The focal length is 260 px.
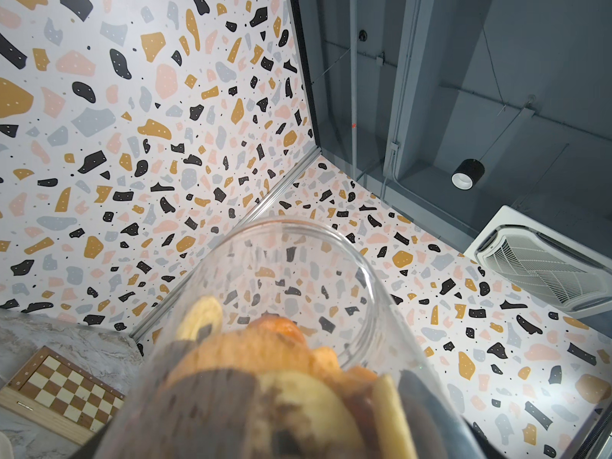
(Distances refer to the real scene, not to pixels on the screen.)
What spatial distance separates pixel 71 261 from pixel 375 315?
0.75 metres

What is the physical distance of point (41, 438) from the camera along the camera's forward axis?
37.5cm

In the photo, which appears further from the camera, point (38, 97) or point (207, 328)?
point (38, 97)

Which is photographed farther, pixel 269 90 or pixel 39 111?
pixel 269 90

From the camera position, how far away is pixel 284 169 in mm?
967

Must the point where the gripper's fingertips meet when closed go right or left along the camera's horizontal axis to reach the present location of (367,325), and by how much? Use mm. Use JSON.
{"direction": "right", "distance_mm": 33}

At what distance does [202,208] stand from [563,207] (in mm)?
2881

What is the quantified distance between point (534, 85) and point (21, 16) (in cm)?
303.1

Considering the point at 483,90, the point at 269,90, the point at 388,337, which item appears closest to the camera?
the point at 388,337

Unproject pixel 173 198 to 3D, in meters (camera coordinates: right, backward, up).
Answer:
(-0.371, -0.695, 0.080)

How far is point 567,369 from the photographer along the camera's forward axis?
655 mm

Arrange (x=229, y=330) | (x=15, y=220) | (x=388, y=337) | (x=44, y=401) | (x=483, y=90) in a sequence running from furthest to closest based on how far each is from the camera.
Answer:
1. (x=483, y=90)
2. (x=15, y=220)
3. (x=44, y=401)
4. (x=388, y=337)
5. (x=229, y=330)

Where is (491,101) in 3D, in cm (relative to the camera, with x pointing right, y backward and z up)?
(172.1, -256.2, 110.9)

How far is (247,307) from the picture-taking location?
0.11 metres

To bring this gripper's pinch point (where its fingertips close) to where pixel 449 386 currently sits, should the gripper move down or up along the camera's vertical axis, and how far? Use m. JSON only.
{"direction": "down", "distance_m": 0.326}

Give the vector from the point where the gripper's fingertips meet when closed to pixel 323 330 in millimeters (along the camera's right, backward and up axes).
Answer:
(15, -40, 4)

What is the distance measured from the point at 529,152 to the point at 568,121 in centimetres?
36.6

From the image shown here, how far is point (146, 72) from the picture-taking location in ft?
1.69

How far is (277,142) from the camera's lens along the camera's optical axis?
0.87m

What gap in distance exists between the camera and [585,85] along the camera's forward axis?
2010mm

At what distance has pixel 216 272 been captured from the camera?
0.10m

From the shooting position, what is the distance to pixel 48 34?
15.56 inches

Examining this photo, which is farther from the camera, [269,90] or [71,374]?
[269,90]

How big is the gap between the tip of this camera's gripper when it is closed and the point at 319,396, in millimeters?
44

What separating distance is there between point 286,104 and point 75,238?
665 mm

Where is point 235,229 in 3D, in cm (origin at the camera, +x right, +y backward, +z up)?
(-25.2, -89.2, -0.2)

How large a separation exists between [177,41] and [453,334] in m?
0.95
